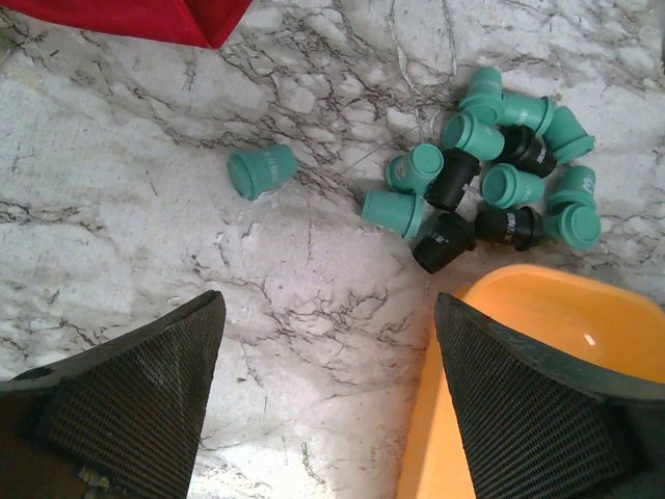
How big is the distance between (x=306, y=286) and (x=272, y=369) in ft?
0.208

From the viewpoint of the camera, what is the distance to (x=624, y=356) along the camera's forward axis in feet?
0.987

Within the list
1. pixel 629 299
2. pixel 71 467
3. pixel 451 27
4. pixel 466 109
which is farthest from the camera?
pixel 451 27

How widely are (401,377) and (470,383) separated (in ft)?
0.680

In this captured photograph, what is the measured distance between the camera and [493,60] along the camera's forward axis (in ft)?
1.185

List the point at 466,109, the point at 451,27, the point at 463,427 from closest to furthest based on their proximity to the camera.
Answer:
the point at 463,427 < the point at 466,109 < the point at 451,27

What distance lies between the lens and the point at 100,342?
266 millimetres

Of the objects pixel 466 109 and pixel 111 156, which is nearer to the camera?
pixel 111 156

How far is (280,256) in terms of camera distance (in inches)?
11.75

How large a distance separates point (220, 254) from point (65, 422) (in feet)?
0.760

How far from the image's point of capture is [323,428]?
0.292 m

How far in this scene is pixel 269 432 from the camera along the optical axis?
0.929 ft

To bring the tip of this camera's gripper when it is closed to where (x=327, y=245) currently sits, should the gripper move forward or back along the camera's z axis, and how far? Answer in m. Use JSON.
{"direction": "forward", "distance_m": 0.158}

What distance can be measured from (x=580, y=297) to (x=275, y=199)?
0.230 m

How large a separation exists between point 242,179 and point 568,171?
0.907ft

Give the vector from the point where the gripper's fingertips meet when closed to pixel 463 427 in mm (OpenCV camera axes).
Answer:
(44, 33, -34)

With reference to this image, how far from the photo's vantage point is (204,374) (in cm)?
12.6

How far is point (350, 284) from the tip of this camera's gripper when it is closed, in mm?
160

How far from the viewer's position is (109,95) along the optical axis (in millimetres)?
285

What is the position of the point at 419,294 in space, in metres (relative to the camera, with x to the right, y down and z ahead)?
(0.068, 0.034, 0.319)

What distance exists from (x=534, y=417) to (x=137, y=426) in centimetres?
8.0

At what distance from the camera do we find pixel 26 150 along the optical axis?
26.9 cm

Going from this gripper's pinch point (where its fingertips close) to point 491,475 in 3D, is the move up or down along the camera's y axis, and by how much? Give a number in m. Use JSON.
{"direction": "down", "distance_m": 0.035}

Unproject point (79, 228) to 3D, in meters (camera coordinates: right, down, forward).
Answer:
(-0.170, -0.015, 0.271)

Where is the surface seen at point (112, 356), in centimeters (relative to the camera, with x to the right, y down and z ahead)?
(-4.7, 2.2, 8.6)

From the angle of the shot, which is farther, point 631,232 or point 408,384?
point 631,232

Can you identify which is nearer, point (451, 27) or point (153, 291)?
point (153, 291)
